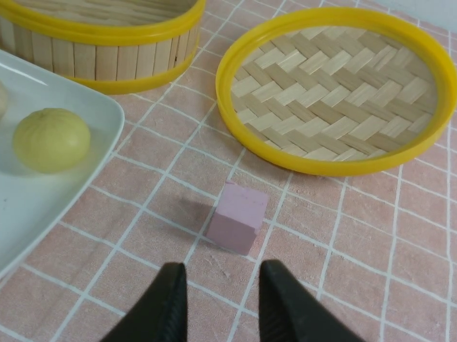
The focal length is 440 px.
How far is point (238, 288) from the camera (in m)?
0.308
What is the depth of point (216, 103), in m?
0.437
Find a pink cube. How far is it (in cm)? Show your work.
Pixel: (236, 221)
Endpoints: (226, 247), (249, 188)
Size in pixels = sqrt((249 - 226)**2 + (247 - 188)**2) = 63 px
Physical size ~ 4.7 cm
Depth = focal length * physical size / size in pixels = 440 * 4.7 / 63 = 32.8 cm
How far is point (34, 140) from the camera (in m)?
0.308
